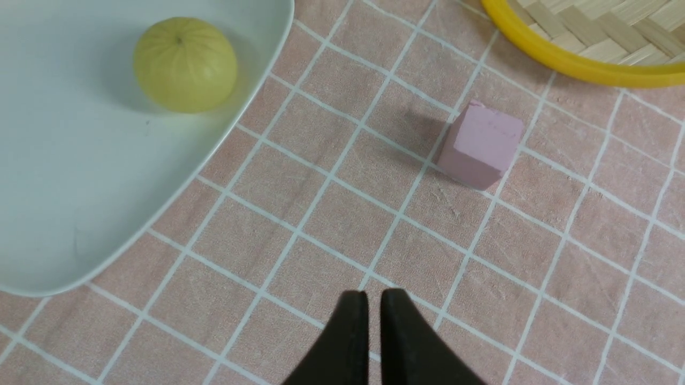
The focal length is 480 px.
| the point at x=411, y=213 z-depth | 29.2 centimetres |
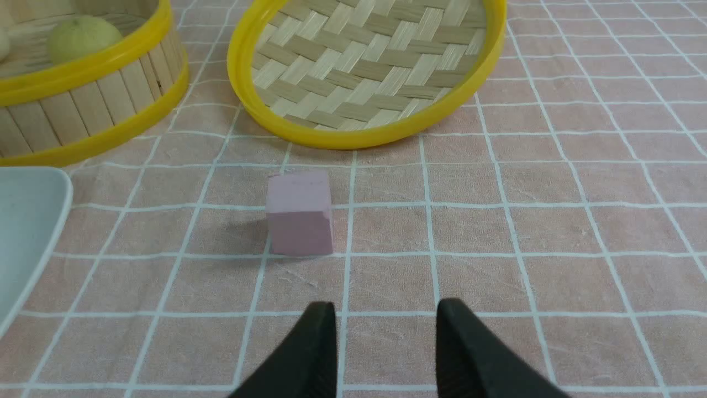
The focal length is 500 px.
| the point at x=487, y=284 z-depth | 26.4 centimetres |
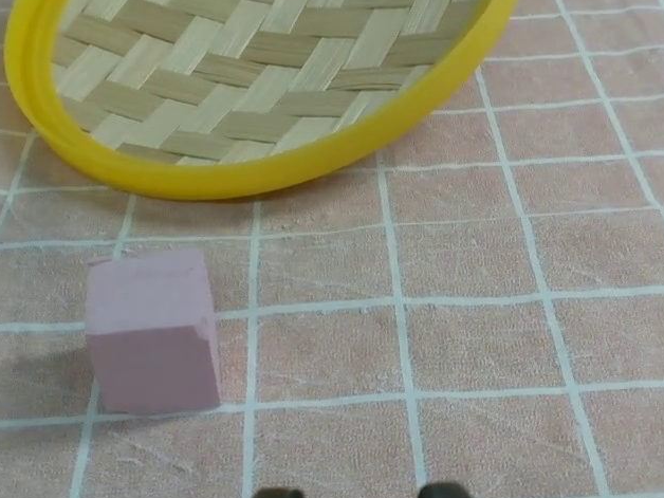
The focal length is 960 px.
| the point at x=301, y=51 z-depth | 40.3 centimetres |
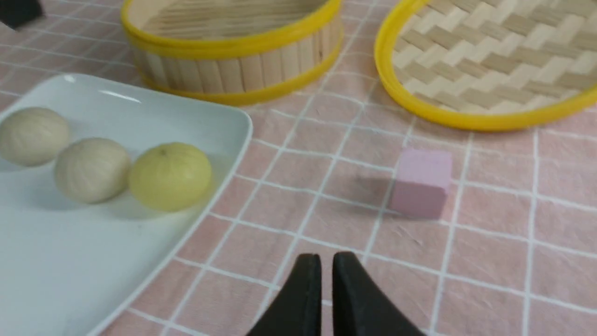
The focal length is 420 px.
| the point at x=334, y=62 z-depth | 43.4 centimetres |
